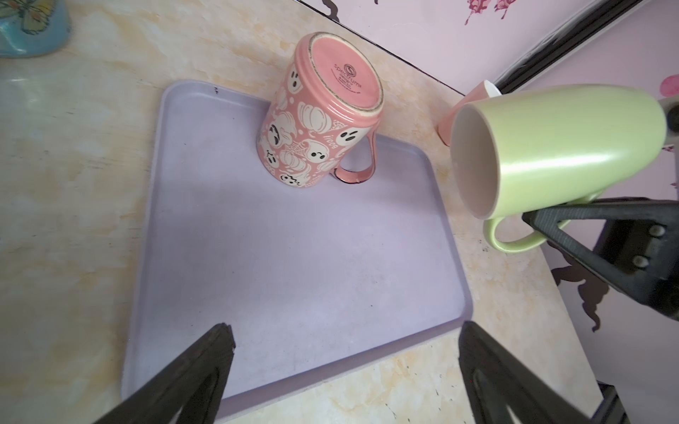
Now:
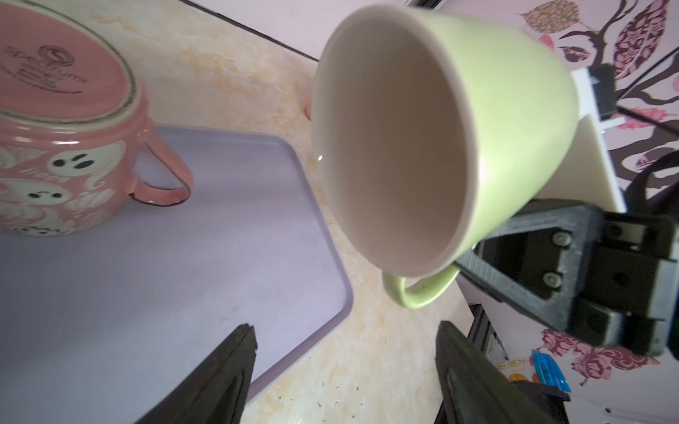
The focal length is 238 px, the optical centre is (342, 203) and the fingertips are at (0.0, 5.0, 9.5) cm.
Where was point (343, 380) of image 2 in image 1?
[458, 382]
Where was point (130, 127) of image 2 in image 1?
[378, 118]
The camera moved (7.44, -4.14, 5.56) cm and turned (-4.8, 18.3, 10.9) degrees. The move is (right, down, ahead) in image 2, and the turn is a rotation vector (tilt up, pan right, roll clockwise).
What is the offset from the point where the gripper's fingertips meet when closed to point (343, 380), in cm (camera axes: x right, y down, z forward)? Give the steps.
In image 1: (458, 382)
Lens distortion: small
With the camera's turn undone = (458, 382) rotated by (4.8, -18.3, -10.9) degrees = (395, 322)
Disparity in y = 322 - 380 = -58 px
Pixels from centre = 322 - 203 = 119 px
Depth = (focal length * move down - pixels from centre * move ahead) / disparity = (238 * (-4.14) - 119 * 5.56) / (-58) = (-985.32 - 661.64) / (-58) = -1646.96 / (-58) = 28.4 cm
Right of the camera ≈ 0.2 cm
Down from the camera ≈ 19.9 cm
From the fingertips = (right, down, depth) - fingertips = (0.2, 19.9, 28.4) - (0.0, 5.0, 9.5) = (0.2, 14.9, 18.9) cm
Between the fingers? no
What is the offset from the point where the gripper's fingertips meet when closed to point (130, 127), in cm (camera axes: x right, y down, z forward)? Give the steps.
In image 1: (378, 118)
Lens distortion: small
With the camera's turn undone = (378, 118) rotated by (4.8, -18.3, -10.9) degrees = (282, 95)
Disparity in x = 282 - 130 = 152 px
Pixels from centre = 282 - 342 = -60 px
Depth = (focal length * move right - pixels from centre * move ahead) / disparity = (238 * 7.44 - (-60) * 5.56) / 152 = (1770.72 - (-333.6)) / 152 = 2104.32 / 152 = 13.8 cm
Right of the camera ≈ -12.4 cm
Down from the camera ≈ -4.2 cm
From the fingertips = (right, down, depth) - fingertips = (-12.4, -4.2, 13.8) - (0.0, 5.0, 9.5) = (-12.4, -9.2, 4.3) cm
Between the fingers? no
